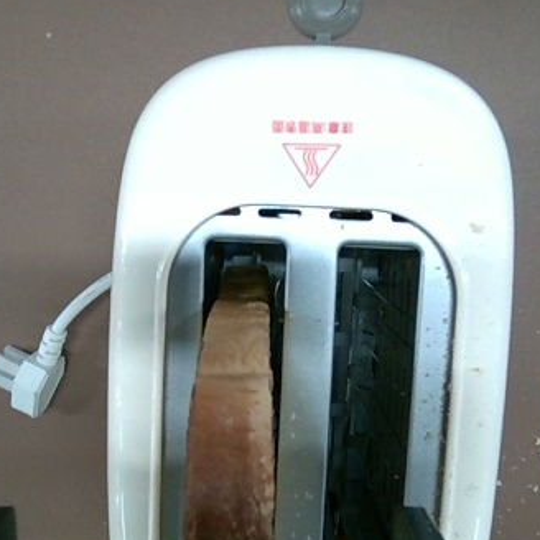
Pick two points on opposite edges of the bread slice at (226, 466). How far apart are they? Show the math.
Real span ≈ 1.8 cm
Edge pixels: (186, 466), (274, 466)
Span in pixels = 274 − 186 = 88 px
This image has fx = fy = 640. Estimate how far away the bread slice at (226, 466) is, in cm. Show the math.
Distance = focal length × real span / span in pixels = 640 × 1.8 / 88 = 13.1 cm
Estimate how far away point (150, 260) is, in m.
0.20
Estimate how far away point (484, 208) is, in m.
0.19
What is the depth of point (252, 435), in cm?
13.3
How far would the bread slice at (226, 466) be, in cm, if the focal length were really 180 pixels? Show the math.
Distance = focal length × real span / span in pixels = 180 × 1.8 / 88 = 3.7 cm
